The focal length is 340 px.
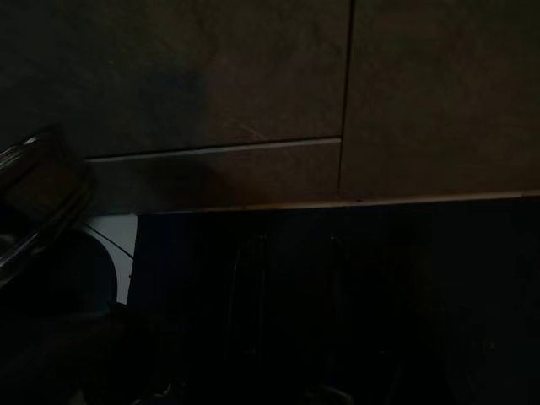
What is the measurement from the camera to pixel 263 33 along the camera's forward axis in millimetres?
249

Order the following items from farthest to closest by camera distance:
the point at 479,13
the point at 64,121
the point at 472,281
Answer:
the point at 472,281, the point at 64,121, the point at 479,13

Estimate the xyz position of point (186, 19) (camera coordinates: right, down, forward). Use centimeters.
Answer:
(-6.1, -12.6, 23.9)

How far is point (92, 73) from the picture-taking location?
291 millimetres

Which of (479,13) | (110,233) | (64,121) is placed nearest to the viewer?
(479,13)

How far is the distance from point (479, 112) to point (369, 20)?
0.178 metres

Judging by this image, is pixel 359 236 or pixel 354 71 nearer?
pixel 354 71

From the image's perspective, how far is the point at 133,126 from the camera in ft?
1.212

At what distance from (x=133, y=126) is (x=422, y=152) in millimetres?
347

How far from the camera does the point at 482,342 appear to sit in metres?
0.539

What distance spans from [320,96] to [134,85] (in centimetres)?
17.0

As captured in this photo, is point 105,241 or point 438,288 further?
point 105,241

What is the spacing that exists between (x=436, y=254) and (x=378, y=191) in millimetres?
152

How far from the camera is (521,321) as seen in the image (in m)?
0.539

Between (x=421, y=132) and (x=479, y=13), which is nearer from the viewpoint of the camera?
(x=479, y=13)

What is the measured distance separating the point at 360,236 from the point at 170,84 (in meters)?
0.430

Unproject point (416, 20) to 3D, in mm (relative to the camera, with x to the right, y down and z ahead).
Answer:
(100, -123, 235)

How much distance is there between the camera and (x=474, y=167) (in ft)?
1.568

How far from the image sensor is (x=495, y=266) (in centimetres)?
56.8

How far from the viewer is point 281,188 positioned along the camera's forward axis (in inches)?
21.90

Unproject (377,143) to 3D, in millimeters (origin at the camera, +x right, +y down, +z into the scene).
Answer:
(125, -65, 404)

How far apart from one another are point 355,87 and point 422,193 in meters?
0.350

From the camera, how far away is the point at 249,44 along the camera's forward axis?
259mm
